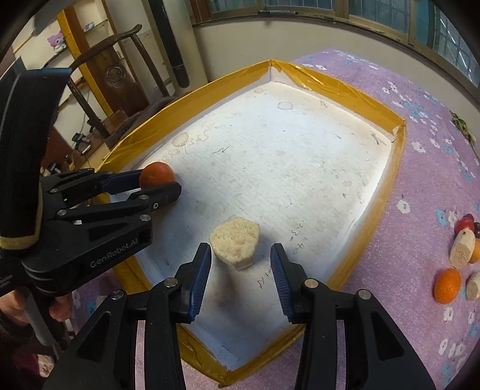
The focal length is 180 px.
Sweeping the pale cut chunk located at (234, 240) away from the orange located at (157, 174) means moving it which way in the image, left or right? Format: JSON
Answer:
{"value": "right"}
Asked which side of the orange located at (157, 174) the pale cut chunk is on, which answer would be the truth, right or left? Format: JSON
Answer:
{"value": "right"}
